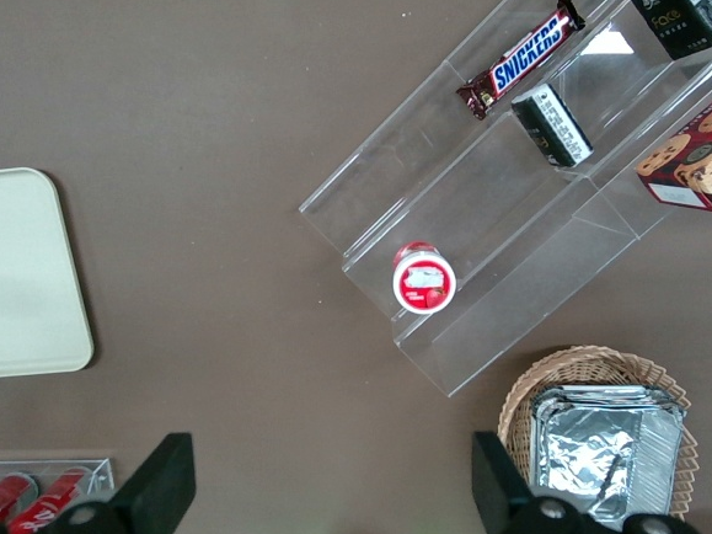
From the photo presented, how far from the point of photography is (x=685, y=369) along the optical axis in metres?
0.593

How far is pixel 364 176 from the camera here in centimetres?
56.6

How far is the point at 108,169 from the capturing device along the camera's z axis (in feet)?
1.911

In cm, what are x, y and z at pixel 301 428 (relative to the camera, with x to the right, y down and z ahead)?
(-7.3, 22.0, 64.1)

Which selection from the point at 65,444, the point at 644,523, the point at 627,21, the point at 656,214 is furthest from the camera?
the point at 65,444

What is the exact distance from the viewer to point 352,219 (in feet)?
1.897

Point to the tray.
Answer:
(15, 284)

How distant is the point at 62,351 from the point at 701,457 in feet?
2.843

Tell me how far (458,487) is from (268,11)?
64.9 cm

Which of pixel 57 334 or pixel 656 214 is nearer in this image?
pixel 656 214

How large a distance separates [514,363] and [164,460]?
55.2 cm

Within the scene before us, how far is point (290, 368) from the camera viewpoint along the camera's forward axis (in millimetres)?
624

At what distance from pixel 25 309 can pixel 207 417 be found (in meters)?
0.277

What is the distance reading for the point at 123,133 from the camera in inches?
22.53

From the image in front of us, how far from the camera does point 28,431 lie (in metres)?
0.665

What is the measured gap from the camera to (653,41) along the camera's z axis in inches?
18.63

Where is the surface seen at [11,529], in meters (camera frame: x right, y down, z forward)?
(-0.390, 0.298, 0.537)

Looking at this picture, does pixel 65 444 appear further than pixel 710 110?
Yes
